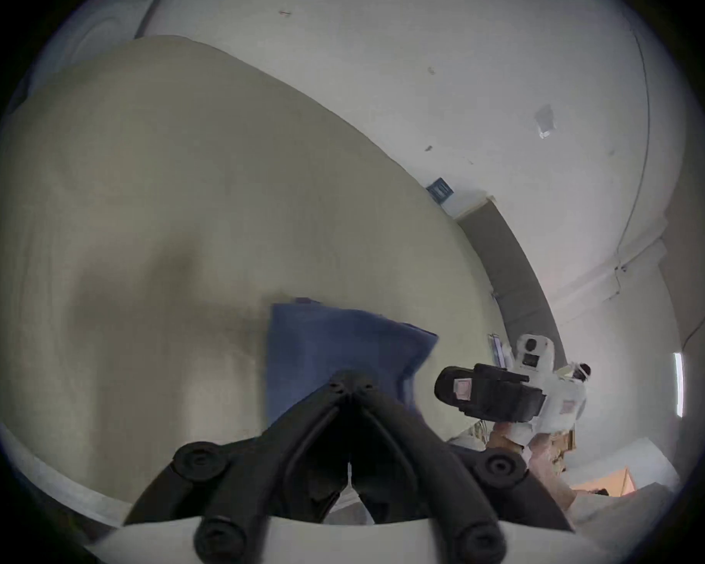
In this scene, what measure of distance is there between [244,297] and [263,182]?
0.605 ft

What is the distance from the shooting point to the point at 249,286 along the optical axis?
206 mm

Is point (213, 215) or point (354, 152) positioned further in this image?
point (354, 152)

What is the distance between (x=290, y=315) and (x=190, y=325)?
0.096 m

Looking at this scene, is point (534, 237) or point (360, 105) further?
point (534, 237)

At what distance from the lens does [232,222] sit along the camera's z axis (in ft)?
0.726

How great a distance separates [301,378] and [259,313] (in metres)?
0.075

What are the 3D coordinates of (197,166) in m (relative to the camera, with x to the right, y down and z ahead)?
(-0.201, -0.150, 0.209)

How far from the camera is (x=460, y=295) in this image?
684 mm

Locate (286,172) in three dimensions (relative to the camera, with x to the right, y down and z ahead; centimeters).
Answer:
(-11.2, -18.6, 32.9)

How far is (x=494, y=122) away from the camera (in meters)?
0.815

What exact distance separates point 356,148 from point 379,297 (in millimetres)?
578

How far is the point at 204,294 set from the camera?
170 millimetres

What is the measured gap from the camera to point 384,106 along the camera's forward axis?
2.595 feet

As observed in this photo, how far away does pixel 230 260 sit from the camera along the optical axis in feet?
0.664

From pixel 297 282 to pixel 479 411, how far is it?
240 millimetres

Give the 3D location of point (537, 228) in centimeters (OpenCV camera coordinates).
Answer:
(179.5, -52.5, 157.3)

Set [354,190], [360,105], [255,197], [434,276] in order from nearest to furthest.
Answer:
[255,197], [354,190], [434,276], [360,105]

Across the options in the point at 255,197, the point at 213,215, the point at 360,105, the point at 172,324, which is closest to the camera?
the point at 172,324

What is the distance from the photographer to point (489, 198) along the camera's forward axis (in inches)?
49.26

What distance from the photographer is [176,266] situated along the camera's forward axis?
0.159m

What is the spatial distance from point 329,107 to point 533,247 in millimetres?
2042
